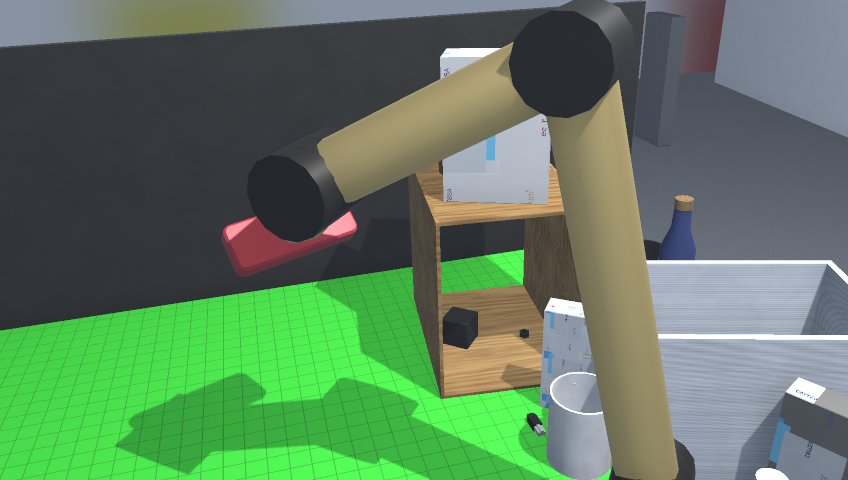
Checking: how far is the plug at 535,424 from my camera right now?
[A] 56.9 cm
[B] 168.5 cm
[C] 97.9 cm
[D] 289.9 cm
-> C
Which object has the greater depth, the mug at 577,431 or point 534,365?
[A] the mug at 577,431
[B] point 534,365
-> B
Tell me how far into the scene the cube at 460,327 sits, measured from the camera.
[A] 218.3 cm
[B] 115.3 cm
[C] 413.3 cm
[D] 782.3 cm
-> B
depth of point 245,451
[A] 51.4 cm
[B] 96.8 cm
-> B
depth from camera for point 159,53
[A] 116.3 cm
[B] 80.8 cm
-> A
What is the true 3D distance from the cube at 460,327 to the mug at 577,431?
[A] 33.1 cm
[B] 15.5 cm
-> A
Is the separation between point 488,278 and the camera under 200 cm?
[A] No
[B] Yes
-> B
